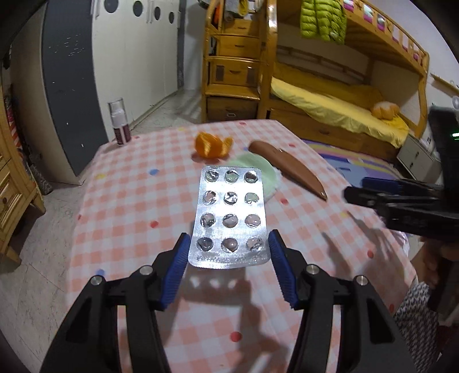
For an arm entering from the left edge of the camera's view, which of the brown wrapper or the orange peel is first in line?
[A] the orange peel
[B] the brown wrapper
A
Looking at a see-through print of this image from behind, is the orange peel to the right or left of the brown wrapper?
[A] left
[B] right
B
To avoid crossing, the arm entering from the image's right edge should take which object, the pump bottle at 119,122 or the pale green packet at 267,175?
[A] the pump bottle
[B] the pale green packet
B
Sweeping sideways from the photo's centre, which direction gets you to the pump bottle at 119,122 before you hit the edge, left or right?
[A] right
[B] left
B
